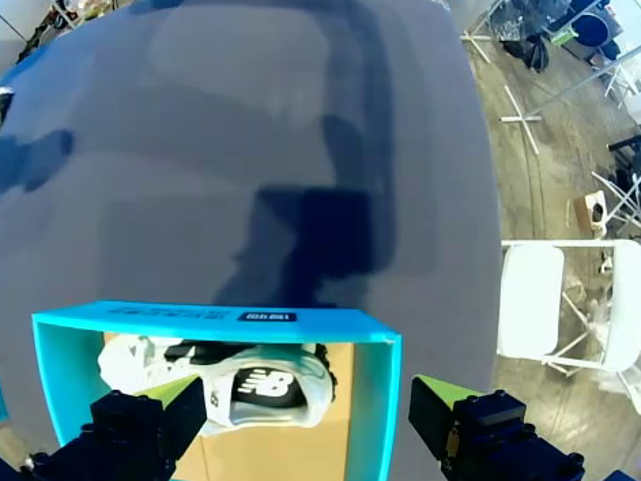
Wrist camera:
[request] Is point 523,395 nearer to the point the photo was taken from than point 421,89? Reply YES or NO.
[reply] NO
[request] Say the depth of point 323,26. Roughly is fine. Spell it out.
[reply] Four hundred millimetres
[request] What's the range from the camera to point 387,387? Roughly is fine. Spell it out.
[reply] Two hundred eighteen millimetres
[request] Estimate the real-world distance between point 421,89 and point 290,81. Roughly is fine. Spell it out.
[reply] Two hundred seven millimetres
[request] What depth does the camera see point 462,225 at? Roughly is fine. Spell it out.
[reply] Three hundred eighty-four millimetres
